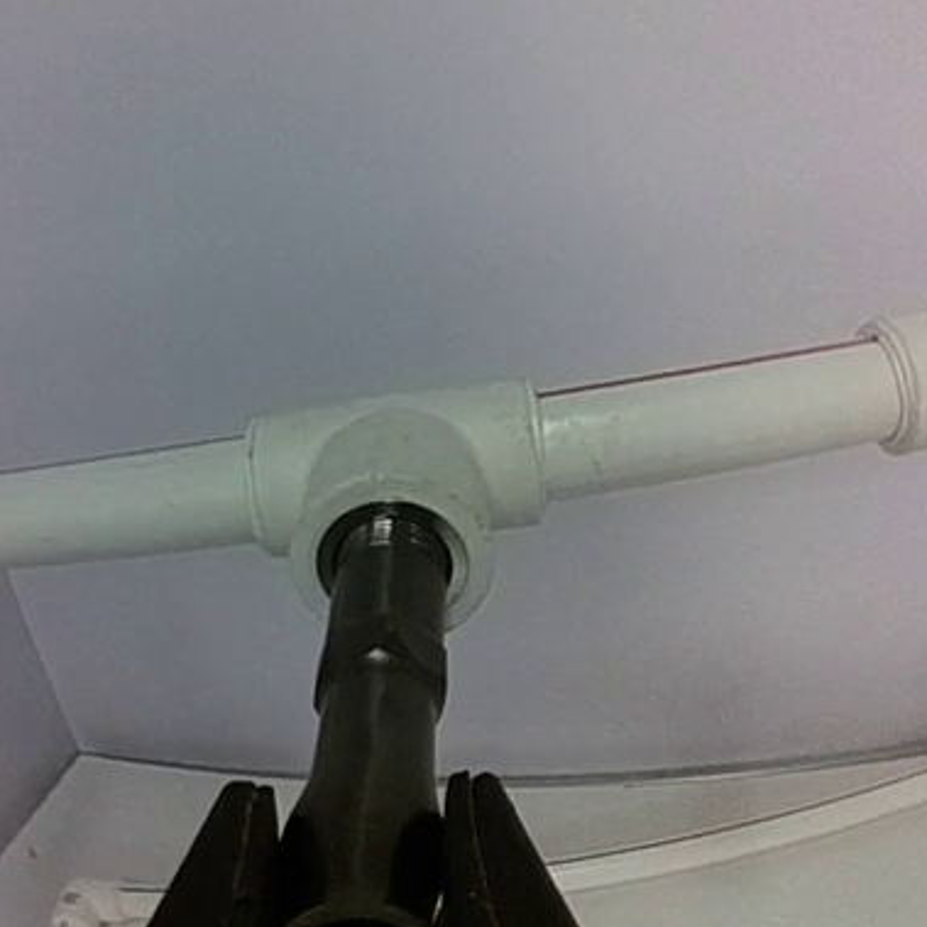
the socket at 395,509 sideways distance from gripper (m; count right as positive): 0.006
the black tap at 382,681 vertical misalignment, end effector frame (m; use signs: + is down): -0.006
fingers to the black tap at 382,681 forward along the approach axis (m): 0.018
the socket at 395,509 ahead of fingertips along the gripper's axis (m): 0.067
